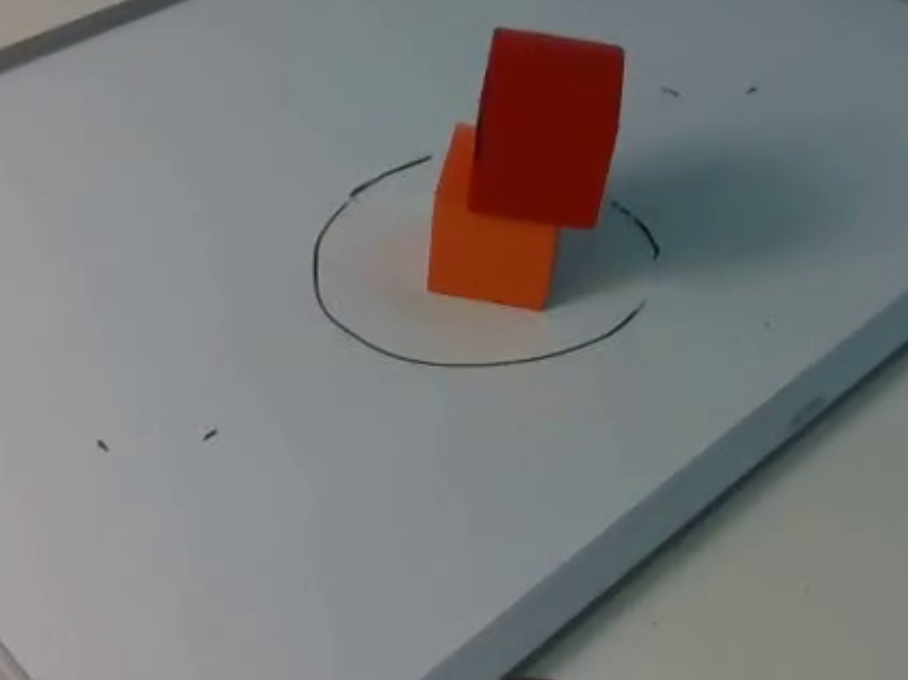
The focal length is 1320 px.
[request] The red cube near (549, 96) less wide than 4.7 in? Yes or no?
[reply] yes
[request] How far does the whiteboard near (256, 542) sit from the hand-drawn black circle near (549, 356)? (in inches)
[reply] 5.5 in
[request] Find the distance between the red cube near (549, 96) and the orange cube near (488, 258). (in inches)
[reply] 3.0 in
